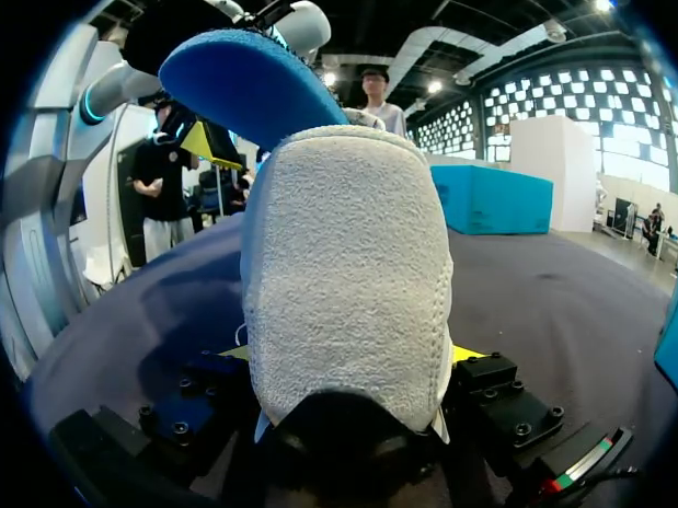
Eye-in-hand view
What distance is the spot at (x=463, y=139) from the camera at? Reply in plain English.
Measured from the camera, the spot at (x=463, y=139) is 205.0 inches away.
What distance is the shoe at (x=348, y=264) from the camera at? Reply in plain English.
Measured from the camera, the shoe at (x=348, y=264) is 2.3 inches away.
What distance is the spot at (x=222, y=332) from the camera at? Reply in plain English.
Measured from the camera, the spot at (x=222, y=332) is 6.6 inches away.
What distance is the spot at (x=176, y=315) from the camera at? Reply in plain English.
Measured from the camera, the spot at (x=176, y=315) is 7.3 inches away.
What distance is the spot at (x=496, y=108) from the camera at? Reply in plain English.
Measured from the camera, the spot at (x=496, y=108) is 154.1 inches away.
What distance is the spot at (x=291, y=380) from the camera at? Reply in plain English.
Measured from the camera, the spot at (x=291, y=380) is 2.2 inches away.
